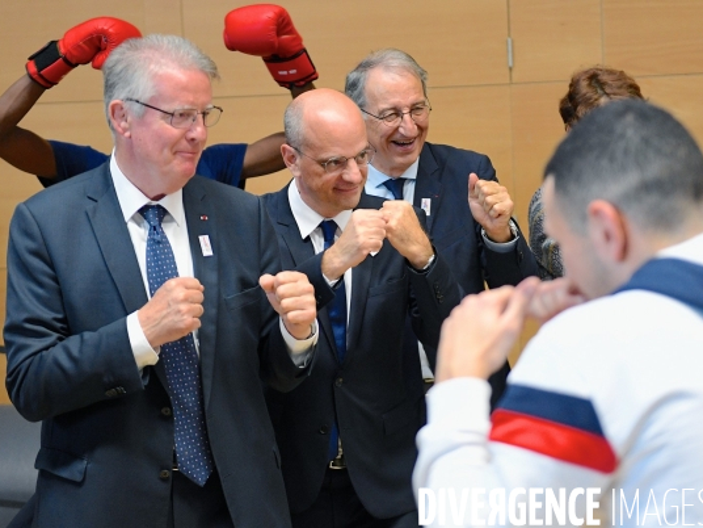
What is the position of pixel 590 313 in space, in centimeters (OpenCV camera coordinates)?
(28, 6, 114)

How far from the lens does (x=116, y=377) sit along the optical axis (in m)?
1.97

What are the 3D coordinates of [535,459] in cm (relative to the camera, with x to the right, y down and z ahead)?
(21, 22, 108)

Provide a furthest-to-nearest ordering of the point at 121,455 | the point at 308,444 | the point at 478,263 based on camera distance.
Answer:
the point at 478,263 → the point at 308,444 → the point at 121,455

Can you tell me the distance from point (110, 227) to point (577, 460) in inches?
52.7

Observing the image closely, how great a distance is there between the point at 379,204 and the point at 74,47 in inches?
50.9

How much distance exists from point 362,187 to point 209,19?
89.2 inches

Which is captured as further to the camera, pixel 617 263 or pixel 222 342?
pixel 222 342

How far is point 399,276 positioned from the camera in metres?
2.55

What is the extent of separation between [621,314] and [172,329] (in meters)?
1.07

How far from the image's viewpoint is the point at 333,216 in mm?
2585

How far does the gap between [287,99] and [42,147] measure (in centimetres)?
149

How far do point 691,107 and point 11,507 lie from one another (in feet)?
10.9

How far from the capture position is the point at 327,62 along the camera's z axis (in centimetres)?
447

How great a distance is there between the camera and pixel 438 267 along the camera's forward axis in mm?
2438

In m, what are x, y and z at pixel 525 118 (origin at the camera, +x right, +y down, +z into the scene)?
(0.79, -0.66, 4.39)

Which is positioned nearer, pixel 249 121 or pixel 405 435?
pixel 405 435

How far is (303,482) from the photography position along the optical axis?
2.40 m

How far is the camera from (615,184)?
119 cm

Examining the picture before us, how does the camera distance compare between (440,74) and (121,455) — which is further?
(440,74)

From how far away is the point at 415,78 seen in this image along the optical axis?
9.96 ft

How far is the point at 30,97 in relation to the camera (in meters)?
3.34

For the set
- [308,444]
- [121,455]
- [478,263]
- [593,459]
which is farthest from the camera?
[478,263]
